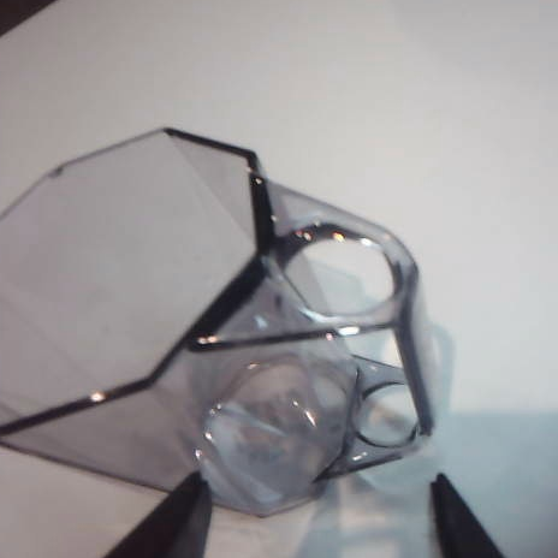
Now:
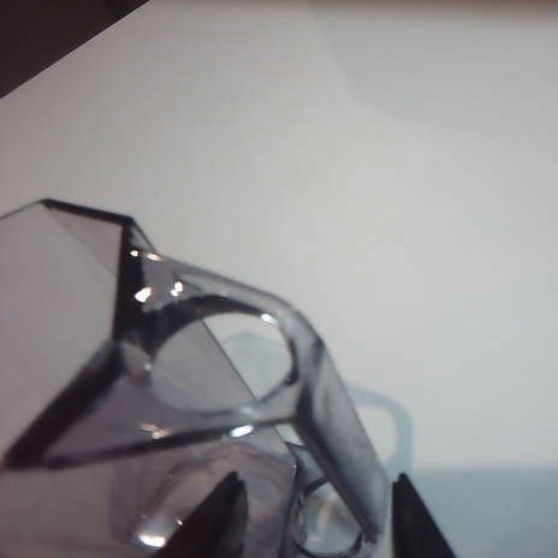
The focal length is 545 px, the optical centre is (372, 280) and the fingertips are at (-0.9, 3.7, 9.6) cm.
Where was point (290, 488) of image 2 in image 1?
[351, 391]
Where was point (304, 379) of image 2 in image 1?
[405, 294]
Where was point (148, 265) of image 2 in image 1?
[271, 193]
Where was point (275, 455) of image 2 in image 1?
[337, 364]
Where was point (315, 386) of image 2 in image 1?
[412, 300]
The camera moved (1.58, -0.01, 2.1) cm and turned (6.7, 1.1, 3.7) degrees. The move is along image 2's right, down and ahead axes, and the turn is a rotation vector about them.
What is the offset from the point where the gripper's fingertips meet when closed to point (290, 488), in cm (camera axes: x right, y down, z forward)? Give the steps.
Same point in image 1: (351, 391)
Lens distortion: small
Corrected for the turn = (351, 391) rotated by (-6.7, -1.1, -3.7) degrees = (349, 461)
Disparity in x = 349 - 290 = 59 px
Pixels from centre = 349 - 372 = -23 px
Depth = (focal length * move right - pixels from centre * move ahead) / disparity = (545 * 1.58 - (-23) * 2.1) / 59 = (861.1 - (-48.3)) / 59 = 909.4 / 59 = 15.4 cm
Right of the camera = (x - centre x) * depth / focal length = (290 - 372) * 15.4 / 545 = -2.3 cm
Down from the camera = (y - centre y) * depth / focal length = (488 - 280) * 15.4 / 545 = 5.9 cm
Offset = (right, down, depth) - fingertips = (-2.3, 5.9, 15.4) - (-0.9, 3.7, 9.6) = (-1.4, 2.2, 5.8) cm
Between the fingers? no
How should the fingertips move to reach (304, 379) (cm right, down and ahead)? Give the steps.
Same point in image 1: (405, 294)
Lens distortion: small
Corrected for the turn = (405, 294) rotated by (-6.7, -1.1, -3.7) degrees = (398, 356)
Disparity in x = 398 - 304 = 94 px
Pixels from centre = 398 - 372 = 26 px
Depth = (focal length * move right - pixels from centre * move ahead) / disparity = (545 * 1.58 - 26 * 2.1) / 94 = (861.1 - 54.6) / 94 = 806.5 / 94 = 8.6 cm
Right of the camera = (x - centre x) * depth / focal length = (304 - 372) * 8.6 / 545 = -1.1 cm
Down from the camera = (y - centre y) * depth / focal length = (379 - 280) * 8.6 / 545 = 1.6 cm
Offset = (right, down, depth) - fingertips = (-1.1, 1.6, 8.6) - (-0.9, 3.7, 9.6) = (-0.2, -2.1, -1.0) cm
Between the fingers? no
